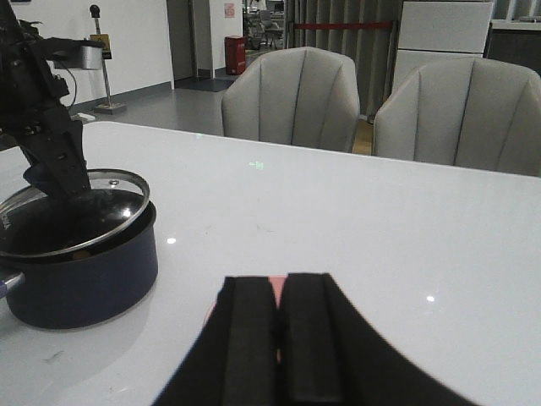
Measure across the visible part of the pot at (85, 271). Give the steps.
Actual size: about 13.2 cm
Edge pixels: (78, 201), (78, 326)
Apparent size = 326 - 201 = 125 px
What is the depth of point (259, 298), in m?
0.095
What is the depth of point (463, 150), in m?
1.248
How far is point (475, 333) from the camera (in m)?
0.431
